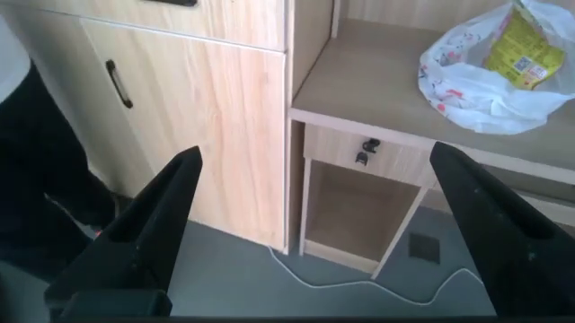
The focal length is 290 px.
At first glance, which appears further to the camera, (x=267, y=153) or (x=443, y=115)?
(x=267, y=153)

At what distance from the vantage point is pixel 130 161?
912mm

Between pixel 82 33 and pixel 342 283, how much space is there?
1.001 meters

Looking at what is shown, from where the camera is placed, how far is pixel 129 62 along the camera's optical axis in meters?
0.614

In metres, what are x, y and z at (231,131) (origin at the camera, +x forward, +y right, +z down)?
(0.667, -0.130, -0.087)

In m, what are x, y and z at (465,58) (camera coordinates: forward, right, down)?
(0.620, 0.375, -0.237)

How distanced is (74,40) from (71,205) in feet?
1.731

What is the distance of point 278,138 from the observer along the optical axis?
0.634 meters

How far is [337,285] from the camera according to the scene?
39.76 inches

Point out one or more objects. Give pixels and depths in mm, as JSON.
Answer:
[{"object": "bag", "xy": [476, 76], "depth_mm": 508}]

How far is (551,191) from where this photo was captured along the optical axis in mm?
539

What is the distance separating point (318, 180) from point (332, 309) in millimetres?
436

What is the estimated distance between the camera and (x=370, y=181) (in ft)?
3.689

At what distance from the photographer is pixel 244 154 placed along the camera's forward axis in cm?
70.8

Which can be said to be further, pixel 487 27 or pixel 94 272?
pixel 487 27

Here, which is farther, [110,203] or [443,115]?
[110,203]

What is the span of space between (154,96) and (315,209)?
0.609 m

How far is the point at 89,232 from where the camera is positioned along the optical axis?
3.533 ft
